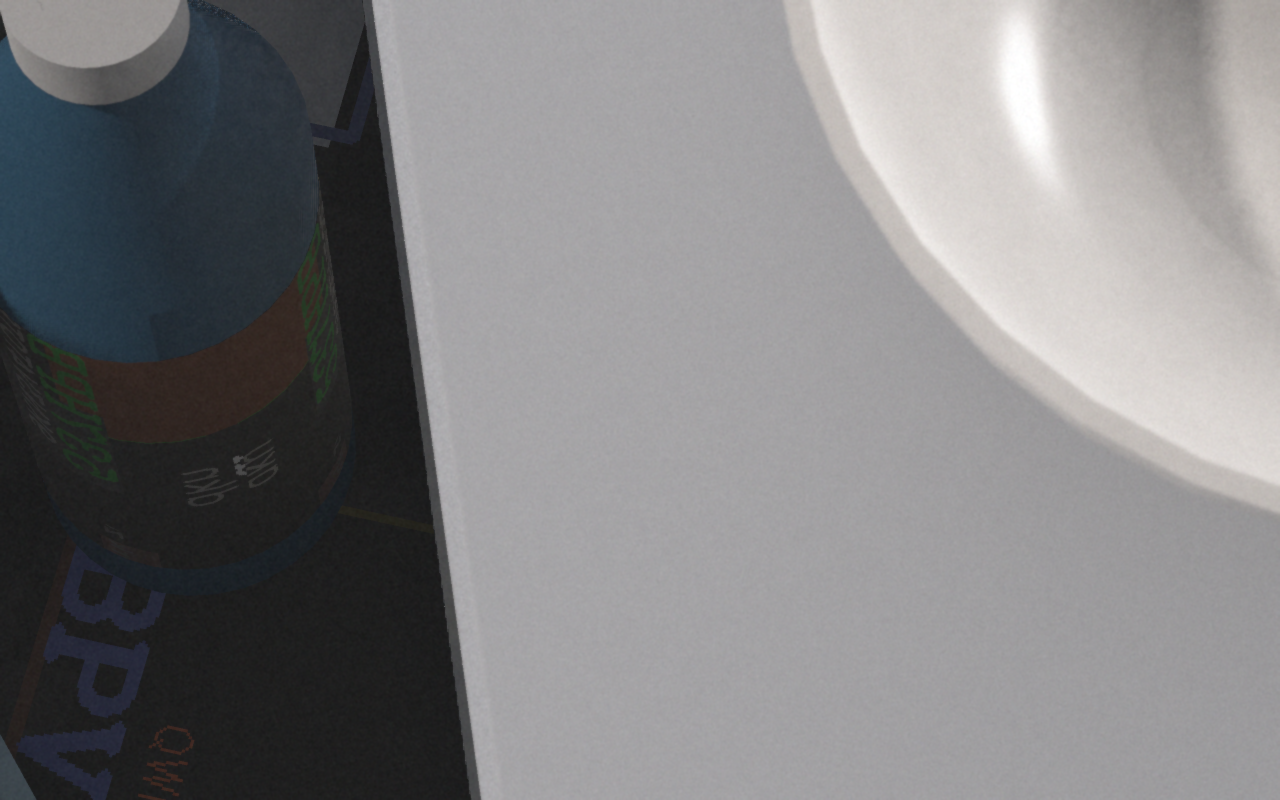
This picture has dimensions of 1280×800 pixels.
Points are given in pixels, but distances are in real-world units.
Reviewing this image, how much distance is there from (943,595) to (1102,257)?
44 mm

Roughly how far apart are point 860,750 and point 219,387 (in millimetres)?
311

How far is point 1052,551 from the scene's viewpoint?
19.02 inches

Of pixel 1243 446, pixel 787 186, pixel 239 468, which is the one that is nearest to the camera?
pixel 1243 446

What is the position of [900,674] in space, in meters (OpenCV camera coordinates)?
(0.029, 0.031, 0.477)

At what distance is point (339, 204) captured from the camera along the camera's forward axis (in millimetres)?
890

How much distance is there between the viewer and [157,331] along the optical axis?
2.415 feet

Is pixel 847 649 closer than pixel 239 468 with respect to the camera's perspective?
Yes

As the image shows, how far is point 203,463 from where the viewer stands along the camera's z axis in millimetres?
793

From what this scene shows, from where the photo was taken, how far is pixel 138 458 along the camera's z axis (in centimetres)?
78.8

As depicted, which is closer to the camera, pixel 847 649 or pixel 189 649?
pixel 847 649

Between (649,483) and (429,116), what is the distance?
54 millimetres

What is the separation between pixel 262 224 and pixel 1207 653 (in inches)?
11.41

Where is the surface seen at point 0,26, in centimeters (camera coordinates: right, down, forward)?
(-13.7, -8.0, 90.6)

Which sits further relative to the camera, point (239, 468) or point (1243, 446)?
point (239, 468)

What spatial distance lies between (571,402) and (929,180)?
50 millimetres

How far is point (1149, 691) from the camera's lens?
0.48 m

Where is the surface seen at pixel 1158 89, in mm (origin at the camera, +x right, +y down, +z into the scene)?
(62, -37, 502)

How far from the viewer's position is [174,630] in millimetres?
852

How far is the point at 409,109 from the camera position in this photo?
505mm

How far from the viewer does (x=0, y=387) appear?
0.87 meters

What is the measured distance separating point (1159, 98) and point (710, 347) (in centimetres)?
6.2

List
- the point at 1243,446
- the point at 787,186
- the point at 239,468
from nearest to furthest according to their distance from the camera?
the point at 1243,446 → the point at 787,186 → the point at 239,468
